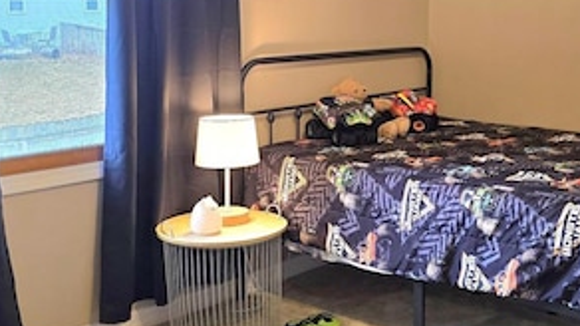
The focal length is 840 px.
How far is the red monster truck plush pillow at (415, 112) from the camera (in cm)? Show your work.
Endpoints: (393, 111), (437, 111)
Actual size: about 23.0 cm
Apparent size = 437 - 393 = 44 px
Depth = focal length * actual size / apparent size = 840 * 23.0 / 44 = 439.1 cm
